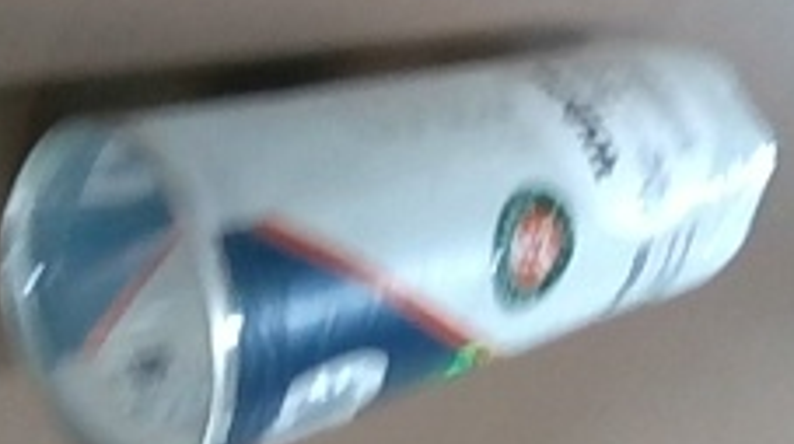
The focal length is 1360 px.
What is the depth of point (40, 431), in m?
0.33
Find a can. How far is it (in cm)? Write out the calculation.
Position in the image: (365, 256)
Opposite edges: (367, 83), (413, 387)
Apparent size = √((413 − 367)² + (387 − 83)²) = 307 px
Actual size ≈ 7.0 cm
Depth = focal length × actual size ÷ apparent size = 1360 × 7.0 ÷ 307 = 31.0 cm
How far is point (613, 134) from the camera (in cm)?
35.0
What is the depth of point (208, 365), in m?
0.26
